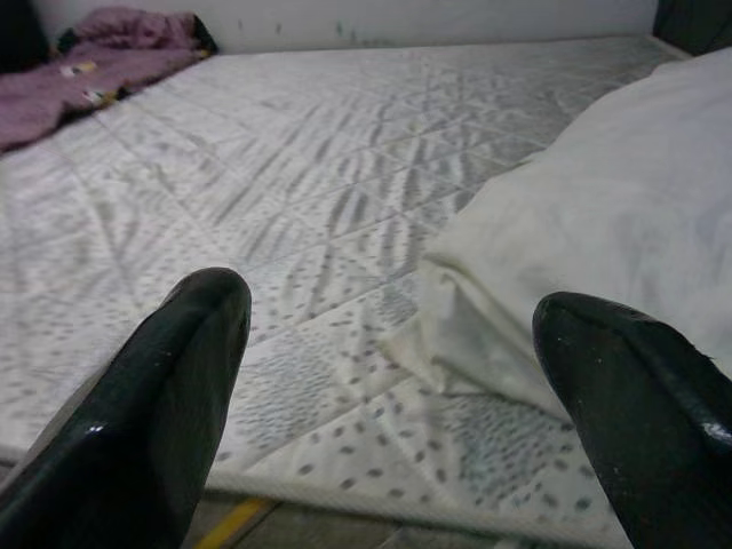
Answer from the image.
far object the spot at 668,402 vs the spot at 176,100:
The spot at 176,100
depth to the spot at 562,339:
92 mm
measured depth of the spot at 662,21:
1130 mm
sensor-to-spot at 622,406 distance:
72 mm
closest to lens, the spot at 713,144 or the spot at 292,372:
The spot at 713,144
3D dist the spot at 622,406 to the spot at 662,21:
1412 mm
